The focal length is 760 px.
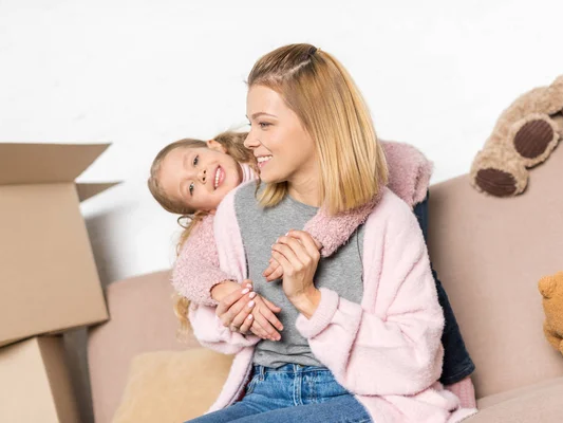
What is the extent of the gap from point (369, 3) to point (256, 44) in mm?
373

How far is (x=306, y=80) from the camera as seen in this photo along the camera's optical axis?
4.36 feet

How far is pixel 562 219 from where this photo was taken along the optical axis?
165cm

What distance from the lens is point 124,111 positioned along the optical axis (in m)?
2.53

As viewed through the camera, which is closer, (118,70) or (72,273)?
(72,273)

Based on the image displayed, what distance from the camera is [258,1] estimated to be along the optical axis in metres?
2.35

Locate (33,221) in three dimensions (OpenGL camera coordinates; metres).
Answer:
(-0.66, -0.03, -2.02)

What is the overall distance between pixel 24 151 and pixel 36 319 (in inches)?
17.0

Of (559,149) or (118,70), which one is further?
(118,70)

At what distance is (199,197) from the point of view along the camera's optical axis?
167 cm

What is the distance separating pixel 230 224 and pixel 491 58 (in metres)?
0.97

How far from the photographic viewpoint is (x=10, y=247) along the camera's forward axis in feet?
6.37

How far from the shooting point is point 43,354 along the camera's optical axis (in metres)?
2.00

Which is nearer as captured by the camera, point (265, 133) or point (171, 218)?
point (265, 133)

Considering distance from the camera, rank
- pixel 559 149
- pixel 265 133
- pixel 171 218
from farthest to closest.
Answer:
pixel 171 218, pixel 559 149, pixel 265 133

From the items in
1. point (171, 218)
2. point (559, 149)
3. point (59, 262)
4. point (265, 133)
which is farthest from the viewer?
point (171, 218)

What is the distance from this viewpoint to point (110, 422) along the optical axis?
6.68 feet

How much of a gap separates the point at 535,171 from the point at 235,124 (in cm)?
97

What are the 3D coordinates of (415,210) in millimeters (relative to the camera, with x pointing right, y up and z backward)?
(287, 1, -1630)

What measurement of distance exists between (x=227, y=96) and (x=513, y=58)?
866 mm

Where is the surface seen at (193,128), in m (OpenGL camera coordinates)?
(-0.28, 0.26, -2.42)

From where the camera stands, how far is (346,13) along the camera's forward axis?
2246 millimetres

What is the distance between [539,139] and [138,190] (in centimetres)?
133
